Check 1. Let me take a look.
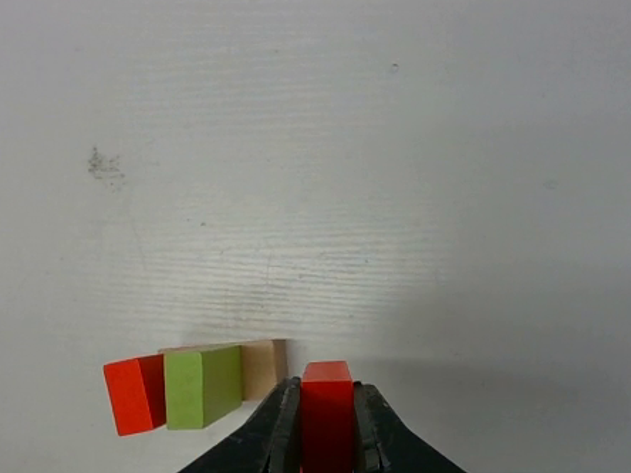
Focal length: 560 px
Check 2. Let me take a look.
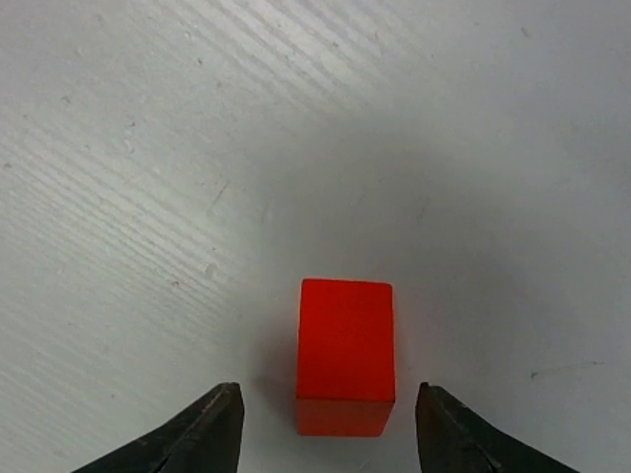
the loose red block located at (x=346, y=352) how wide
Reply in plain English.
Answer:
In reality, the loose red block located at (x=346, y=352) is 1.0 inches wide.
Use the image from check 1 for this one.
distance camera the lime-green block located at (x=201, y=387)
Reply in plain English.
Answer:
From where the picture was taken, the lime-green block located at (x=201, y=387) is about 7.1 inches away.
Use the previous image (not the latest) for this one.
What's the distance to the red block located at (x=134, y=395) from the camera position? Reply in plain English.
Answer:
The estimated depth of the red block located at (x=134, y=395) from the camera is 7.2 inches.
